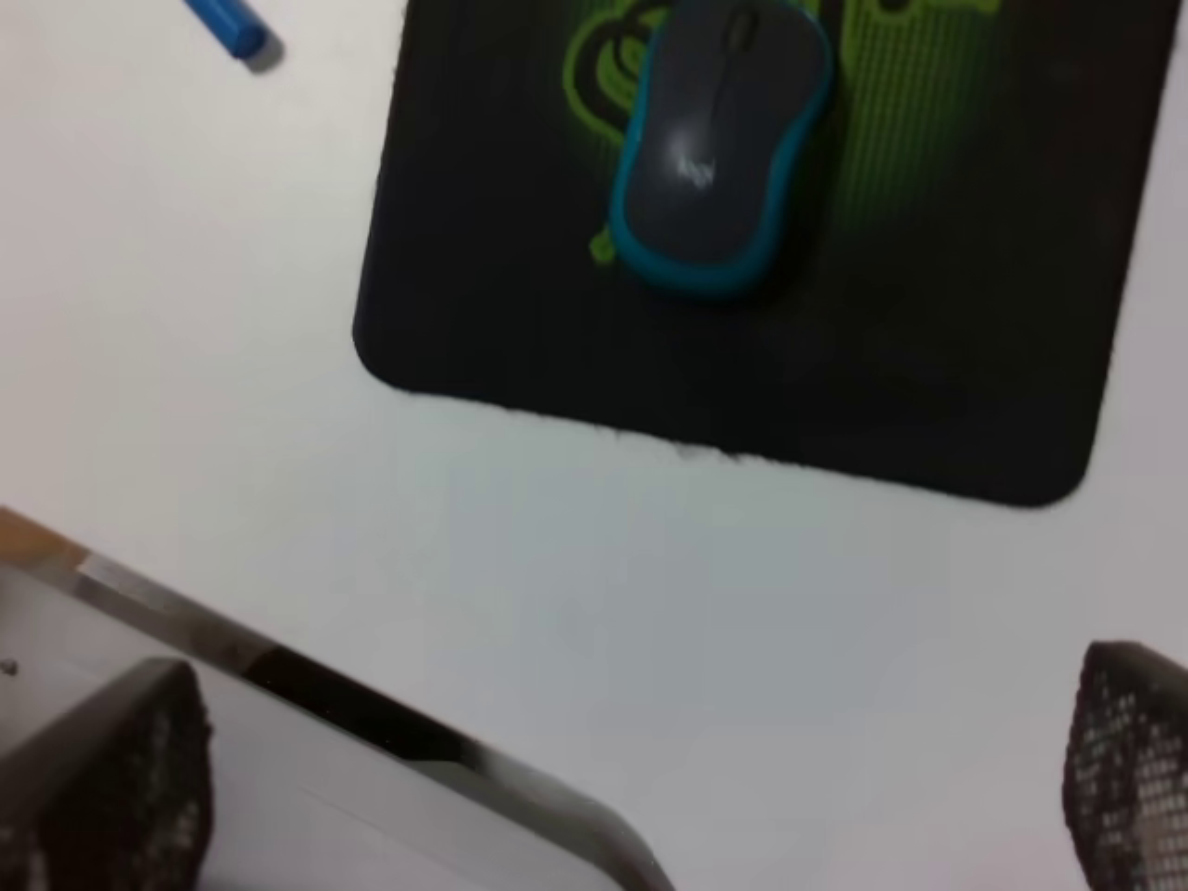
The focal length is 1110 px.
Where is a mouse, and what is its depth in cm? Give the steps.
Position in the image: (721, 143)
Endpoints: (629, 120), (796, 162)
Apparent span = sqrt((796 - 629)**2 + (162 - 120)**2) = 172 px
Actual span ~ 5.3 cm
Depth = focal length * actual span / apparent span = 1110 * 5.3 / 172 = 34.2 cm
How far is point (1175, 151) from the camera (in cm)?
35.3
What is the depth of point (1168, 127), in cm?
35.3
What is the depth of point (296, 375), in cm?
40.3
